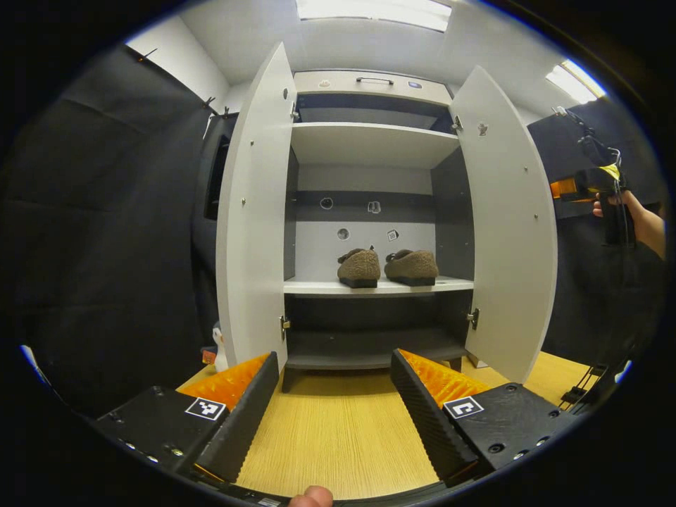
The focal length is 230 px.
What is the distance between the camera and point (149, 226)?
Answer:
659 millimetres
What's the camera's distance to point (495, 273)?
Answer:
398 millimetres
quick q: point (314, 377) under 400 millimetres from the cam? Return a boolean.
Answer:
False
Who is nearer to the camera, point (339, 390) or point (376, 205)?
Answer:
Point (339, 390)
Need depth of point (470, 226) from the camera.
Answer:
504 millimetres
